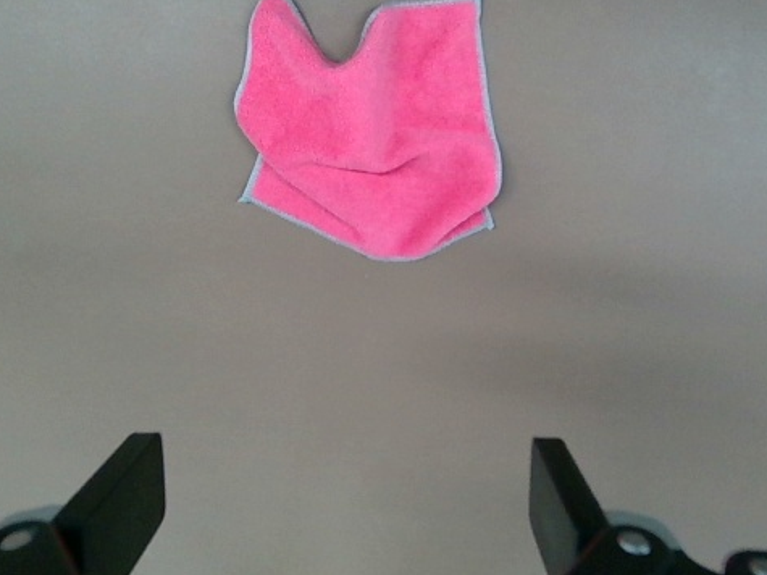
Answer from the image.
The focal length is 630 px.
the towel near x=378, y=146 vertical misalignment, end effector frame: Up 3 inches.
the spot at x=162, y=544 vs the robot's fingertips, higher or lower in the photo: Lower.
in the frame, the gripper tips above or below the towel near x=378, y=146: Below.
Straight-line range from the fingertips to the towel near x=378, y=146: 15 inches.
